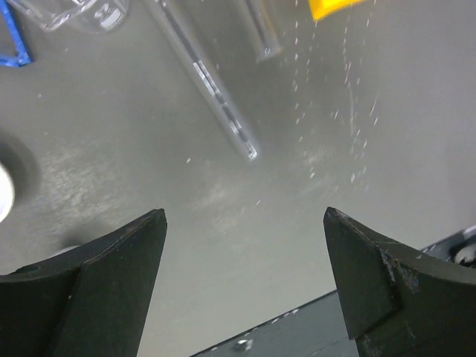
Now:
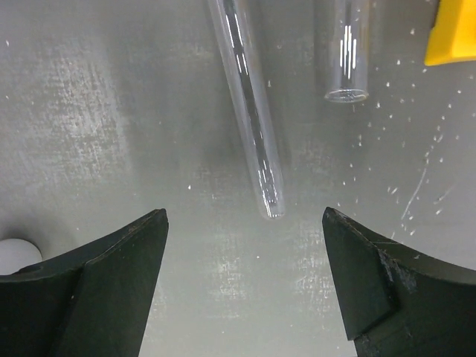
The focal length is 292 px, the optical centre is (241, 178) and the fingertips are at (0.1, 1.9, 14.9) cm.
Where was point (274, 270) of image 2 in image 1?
[275, 209]
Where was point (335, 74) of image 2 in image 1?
[257, 46]
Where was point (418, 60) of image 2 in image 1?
[309, 18]
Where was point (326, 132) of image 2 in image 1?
[269, 86]
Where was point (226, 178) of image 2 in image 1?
[211, 143]
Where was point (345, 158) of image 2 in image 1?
[289, 100]
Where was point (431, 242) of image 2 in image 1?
[383, 146]
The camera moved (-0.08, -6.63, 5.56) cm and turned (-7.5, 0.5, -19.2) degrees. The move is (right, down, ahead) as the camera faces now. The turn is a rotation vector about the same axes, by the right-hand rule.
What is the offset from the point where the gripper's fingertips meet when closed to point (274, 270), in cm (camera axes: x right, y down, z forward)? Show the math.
Same point in image 1: (275, 209)
Lens distortion: small
With the camera's turn undone = (275, 209) rotated by (7.5, -0.5, 19.2) degrees = (267, 180)
Shift in y = 180 − 270 = -90 px
Pixels from centre = 180 − 178 = 2 px
Depth = (focal length × move down − pixels from centre × move ahead) ÷ shift = (292 × (-6.63) − 2 × 5.56) ÷ (-90) = (-1935.96 − 11.12) ÷ (-90) = -1947.08 ÷ (-90) = 21.6 cm
Right of the camera = (x − centre x) × depth ÷ focal length = (274 − 241) × 21.6 ÷ 292 = 2.4 cm
Down from the camera = (y − centre y) × depth ÷ focal length = (270 − 178) × 21.6 ÷ 292 = 6.8 cm
From the fingertips = (right, down, depth) − fingertips = (2.4, 6.8, 21.6) − (0.1, 1.9, 14.9) = (2.3, 4.9, 6.7) cm
Between the fingers? no
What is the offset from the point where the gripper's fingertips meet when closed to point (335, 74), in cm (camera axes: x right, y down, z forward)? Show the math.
Same point in image 1: (257, 46)
Lens distortion: small
With the camera's turn undone = (257, 46) rotated by (7.5, -0.5, 19.2) degrees = (308, 11)
Shift in y = 11 − 74 = -63 px
Pixels from centre = 11 − 178 = -167 px
Depth = (focal length × move down − pixels from centre × move ahead) ÷ shift = (292 × (-6.63) − (-167) × 5.56) ÷ (-63) = (-1935.96 − (-928.52)) ÷ (-63) = -1007.44 ÷ (-63) = 16.0 cm
Right of the camera = (x − centre x) × depth ÷ focal length = (335 − 241) × 16.0 ÷ 292 = 5.2 cm
Down from the camera = (y − centre y) × depth ÷ focal length = (74 − 178) × 16.0 ÷ 292 = -5.7 cm
From the fingertips = (right, down, depth) − fingertips = (5.2, -5.7, 16.0) − (0.1, 1.9, 14.9) = (5.1, -7.6, 1.1) cm
Between the fingers? no
